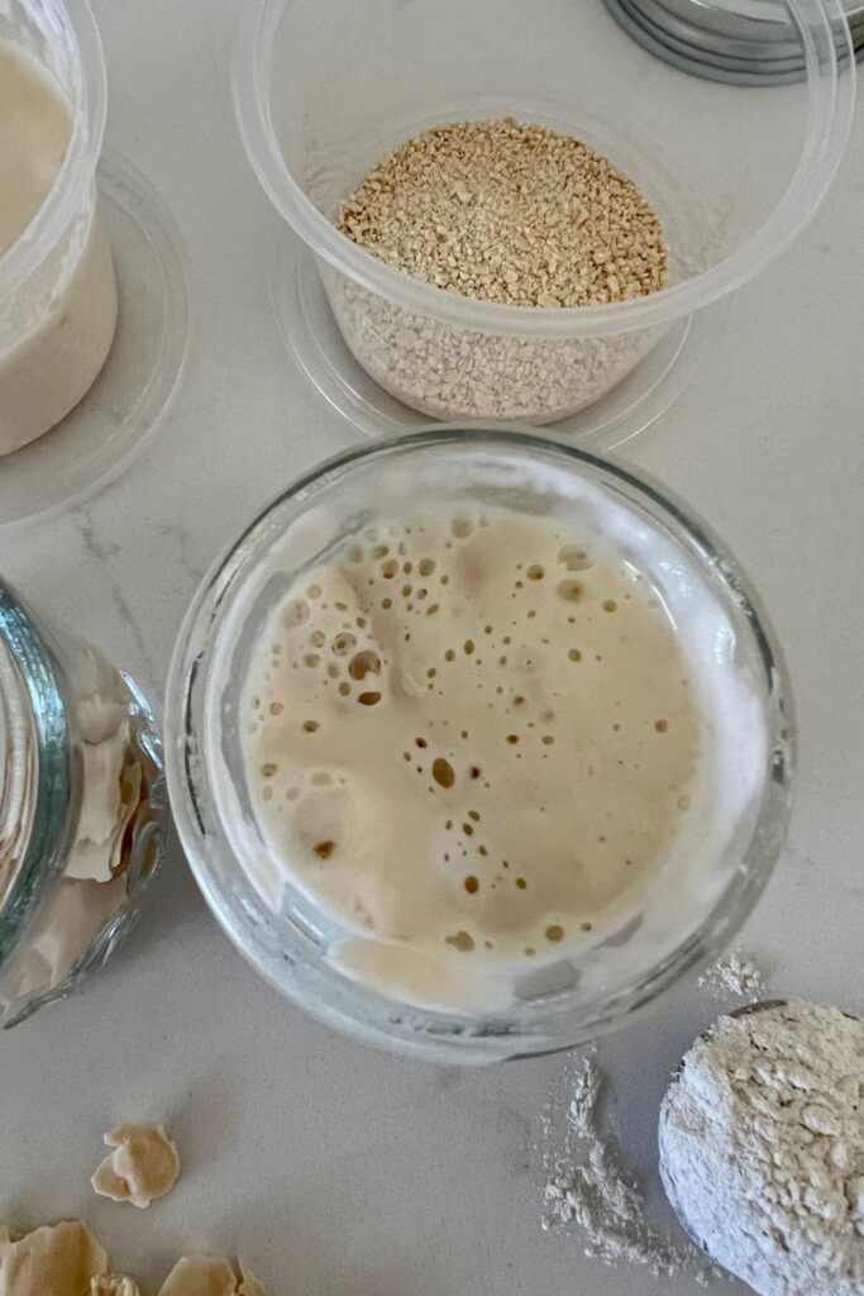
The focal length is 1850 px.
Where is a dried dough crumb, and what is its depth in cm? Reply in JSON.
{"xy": [138, 1166], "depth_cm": 36.4}
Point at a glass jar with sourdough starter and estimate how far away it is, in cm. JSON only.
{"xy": [467, 748], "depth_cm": 32.2}
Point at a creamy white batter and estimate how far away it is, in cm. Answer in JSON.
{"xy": [471, 748], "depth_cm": 32.2}
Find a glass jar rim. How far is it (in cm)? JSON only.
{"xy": [363, 1001], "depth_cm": 30.7}
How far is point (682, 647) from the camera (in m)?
0.327
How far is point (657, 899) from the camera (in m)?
0.318
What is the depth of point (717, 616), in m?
0.323
